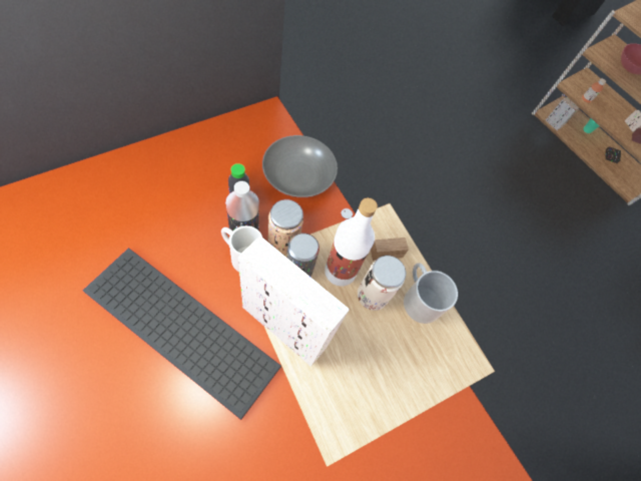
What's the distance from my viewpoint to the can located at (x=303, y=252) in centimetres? 92.4 centimeters
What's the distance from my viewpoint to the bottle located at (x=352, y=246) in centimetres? 85.9 centimeters
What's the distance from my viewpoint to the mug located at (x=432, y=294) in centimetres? 104.8 centimeters
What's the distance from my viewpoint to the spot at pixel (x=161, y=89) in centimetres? 105.3 centimeters
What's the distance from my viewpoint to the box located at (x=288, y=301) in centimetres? 72.3 centimeters
